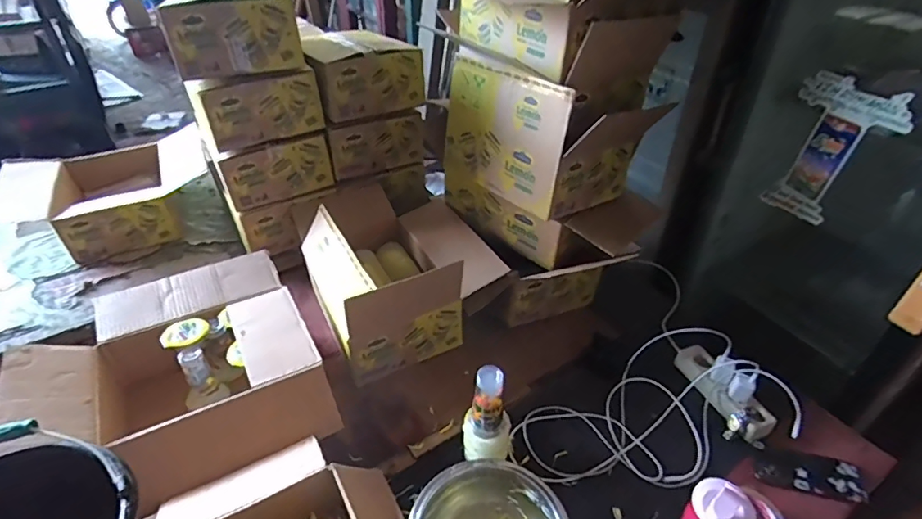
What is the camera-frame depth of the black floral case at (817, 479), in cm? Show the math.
Edges: (752, 461), (864, 486)
True size across the view ≈ 19.7 cm
Size in the image = √((864 - 752)² + (486 - 461)²) = 115 px
Focal length ≈ 500 px
Distance = focal length · true size / size in the image = 500 · 19.7 / 115 = 85.7 cm
